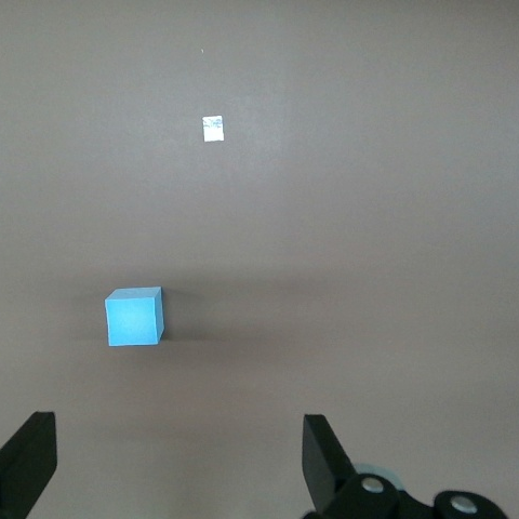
Prompt: How far should the hand move laterally to line up with the blue block located at (133, 308)?
Response: left by 80 mm

Prompt: Please tell me the depth of the blue block located at (133, 308) as seen from the camera.
Response: 509 mm

